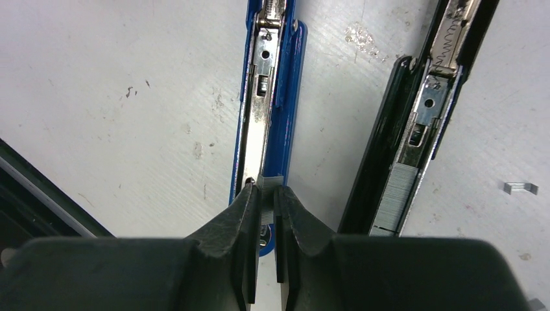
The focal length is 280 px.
Q: Please compute the straight-line distance between the surface at x=72, y=135 and the surface at x=286, y=99. (in inches) Tell me briefly.
A: The distance is about 6.7 inches.
Q: Checking: how far is the surface at x=152, y=67 from my camera right now? (in inches) Tell me briefly.
A: Around 7.3 inches.
Q: Checking: how far is the surface at x=286, y=99 from my camera right now? (in inches) Tell me briefly.
A: 6.3 inches or so.
Q: how far the surface at x=152, y=67 from the surface at x=283, y=172
(in inches) Tell me briefly.
A: Roughly 4.4 inches in a straight line.
Q: Does the surface at x=400, y=215 appear deeper in the image than the surface at x=349, y=267?
A: Yes.
Q: Tell me the distance from the viewpoint to the surface at x=283, y=172. (in inches) Tell me briefly.
A: Approximately 6.7 inches.
Q: What's the distance between the surface at x=432, y=150 and the surface at x=349, y=267? (in inches) Tell me briefly.
A: Estimated: 4.8 inches.
Q: Is the surface at x=432, y=150 further back in the scene than the surface at x=72, y=135?
A: No.
